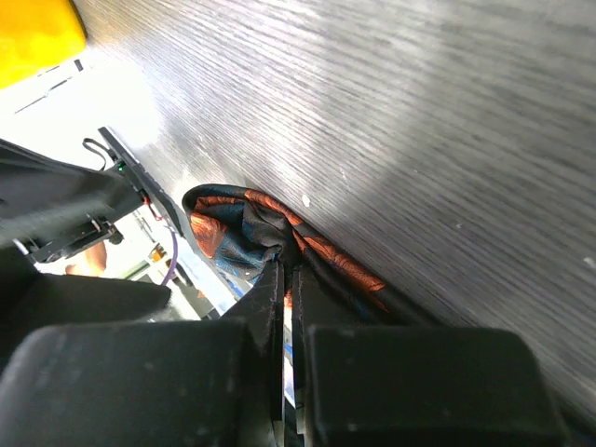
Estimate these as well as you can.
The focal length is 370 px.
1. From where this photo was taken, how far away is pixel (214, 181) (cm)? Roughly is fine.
21
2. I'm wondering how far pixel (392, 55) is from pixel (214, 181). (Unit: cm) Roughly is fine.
16
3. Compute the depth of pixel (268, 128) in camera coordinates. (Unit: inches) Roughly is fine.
5
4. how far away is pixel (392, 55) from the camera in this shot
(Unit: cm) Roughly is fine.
6
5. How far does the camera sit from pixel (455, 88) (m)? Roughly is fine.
0.06
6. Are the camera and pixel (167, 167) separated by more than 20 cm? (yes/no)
Yes
